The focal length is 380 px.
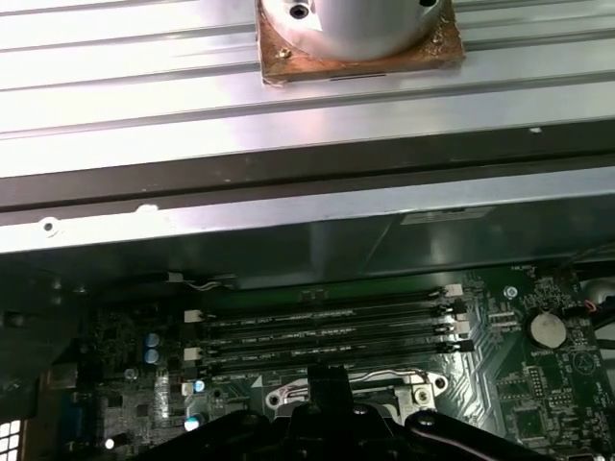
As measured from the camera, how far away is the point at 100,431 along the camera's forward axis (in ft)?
0.692

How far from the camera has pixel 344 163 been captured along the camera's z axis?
89mm

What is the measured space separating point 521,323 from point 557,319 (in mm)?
20

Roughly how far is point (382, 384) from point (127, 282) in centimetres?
14.6

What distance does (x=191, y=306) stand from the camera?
9.04 inches

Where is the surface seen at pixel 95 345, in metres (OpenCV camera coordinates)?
(-0.125, 0.066, 0.225)

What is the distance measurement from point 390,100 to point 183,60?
16.8 cm

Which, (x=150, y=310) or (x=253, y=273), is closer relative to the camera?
(x=253, y=273)

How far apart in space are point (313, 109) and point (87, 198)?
0.227 m

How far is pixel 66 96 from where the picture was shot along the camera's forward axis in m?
0.298

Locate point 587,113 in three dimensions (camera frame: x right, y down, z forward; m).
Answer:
(0.209, -0.089, 0.279)

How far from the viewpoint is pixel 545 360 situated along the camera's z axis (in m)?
0.218

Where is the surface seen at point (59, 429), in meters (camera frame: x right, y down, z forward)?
(-0.131, 0.104, 0.200)

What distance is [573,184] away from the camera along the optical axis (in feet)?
0.290

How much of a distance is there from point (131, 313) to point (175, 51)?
0.695 feet

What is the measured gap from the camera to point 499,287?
230mm

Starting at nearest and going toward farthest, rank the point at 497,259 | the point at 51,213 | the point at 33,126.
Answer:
the point at 51,213
the point at 497,259
the point at 33,126

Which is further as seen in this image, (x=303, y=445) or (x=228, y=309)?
(x=228, y=309)

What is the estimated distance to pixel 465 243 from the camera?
17.5cm

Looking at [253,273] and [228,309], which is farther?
[228,309]

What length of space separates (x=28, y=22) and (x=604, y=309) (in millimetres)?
484

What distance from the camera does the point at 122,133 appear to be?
0.288 meters

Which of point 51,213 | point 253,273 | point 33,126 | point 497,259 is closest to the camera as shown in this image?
point 51,213
